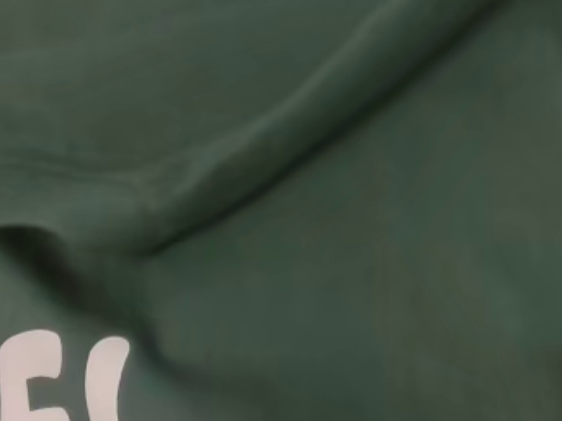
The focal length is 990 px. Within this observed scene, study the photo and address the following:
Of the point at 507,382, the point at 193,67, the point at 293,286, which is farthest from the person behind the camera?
the point at 193,67

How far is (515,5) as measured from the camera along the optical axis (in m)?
0.250

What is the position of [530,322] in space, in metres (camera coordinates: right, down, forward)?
(0.056, 0.025, 0.221)

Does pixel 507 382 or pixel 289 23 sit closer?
pixel 507 382

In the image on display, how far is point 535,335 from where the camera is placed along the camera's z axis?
0.219 metres

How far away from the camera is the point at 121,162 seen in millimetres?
297

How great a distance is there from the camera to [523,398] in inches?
8.50

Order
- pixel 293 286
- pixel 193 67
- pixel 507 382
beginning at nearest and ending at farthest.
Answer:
pixel 507 382
pixel 293 286
pixel 193 67

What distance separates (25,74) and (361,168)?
0.134 metres

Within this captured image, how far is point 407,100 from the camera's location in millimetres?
256

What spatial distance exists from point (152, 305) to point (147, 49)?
0.277 feet

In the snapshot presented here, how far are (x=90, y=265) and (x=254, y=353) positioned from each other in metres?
0.064

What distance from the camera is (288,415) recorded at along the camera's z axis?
24.2 centimetres

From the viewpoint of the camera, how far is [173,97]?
0.972 feet

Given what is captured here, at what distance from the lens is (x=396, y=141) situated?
9.97 inches

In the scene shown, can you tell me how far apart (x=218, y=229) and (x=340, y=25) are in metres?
0.066

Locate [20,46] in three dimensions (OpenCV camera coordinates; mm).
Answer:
(-88, -55, 336)

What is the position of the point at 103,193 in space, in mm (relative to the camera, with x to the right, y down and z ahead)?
(-53, -5, 296)

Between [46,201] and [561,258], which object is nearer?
[561,258]

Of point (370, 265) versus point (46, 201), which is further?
point (46, 201)

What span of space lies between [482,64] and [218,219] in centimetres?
8.2

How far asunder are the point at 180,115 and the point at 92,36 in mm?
51

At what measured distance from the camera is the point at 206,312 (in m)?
0.264
